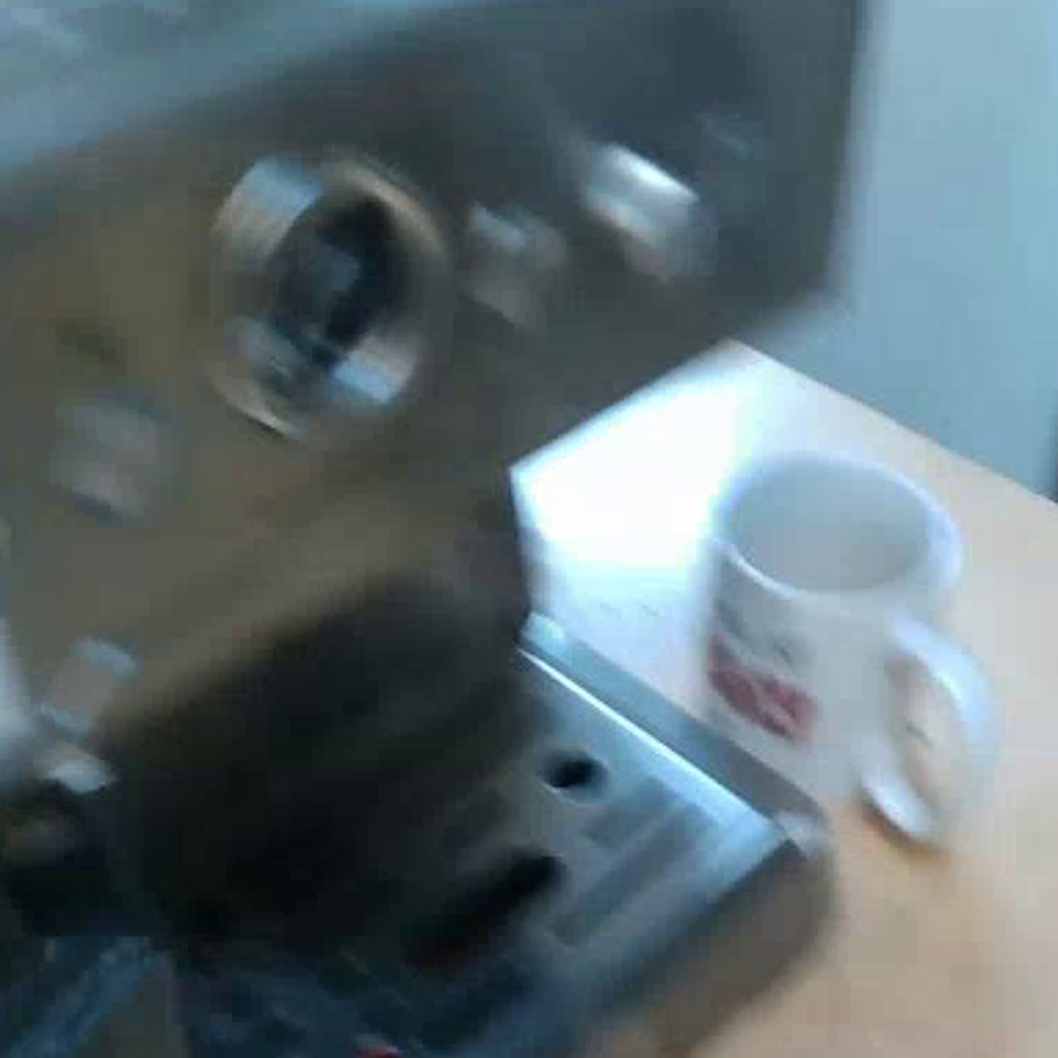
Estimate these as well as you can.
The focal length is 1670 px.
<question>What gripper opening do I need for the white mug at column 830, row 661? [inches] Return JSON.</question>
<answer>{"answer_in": 3}</answer>
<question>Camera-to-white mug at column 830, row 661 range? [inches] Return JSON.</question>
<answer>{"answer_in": 21}</answer>
